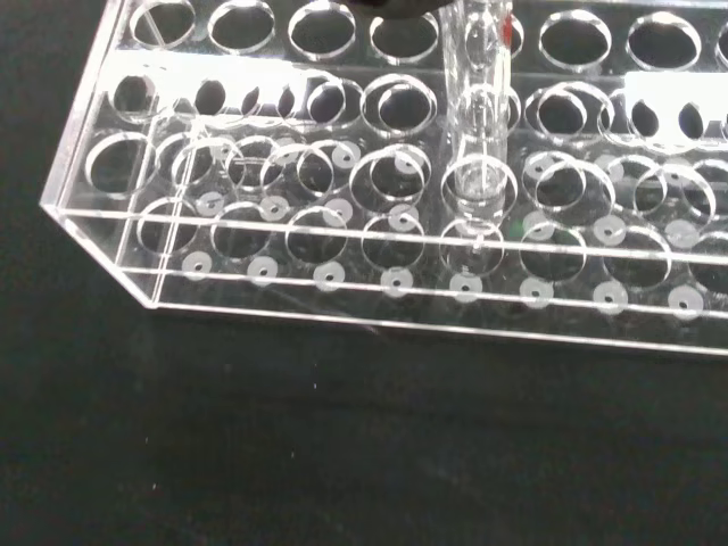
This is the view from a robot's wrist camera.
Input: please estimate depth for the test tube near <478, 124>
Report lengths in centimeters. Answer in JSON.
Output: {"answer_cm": 19}
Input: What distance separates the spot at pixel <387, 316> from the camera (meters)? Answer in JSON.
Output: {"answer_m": 0.24}
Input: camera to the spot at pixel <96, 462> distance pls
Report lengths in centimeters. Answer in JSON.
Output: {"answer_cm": 23}
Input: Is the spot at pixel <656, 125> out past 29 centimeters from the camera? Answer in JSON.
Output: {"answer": false}
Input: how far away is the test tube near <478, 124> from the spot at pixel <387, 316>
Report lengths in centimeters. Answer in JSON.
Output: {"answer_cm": 8}
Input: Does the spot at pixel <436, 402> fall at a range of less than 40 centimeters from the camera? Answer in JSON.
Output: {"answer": true}
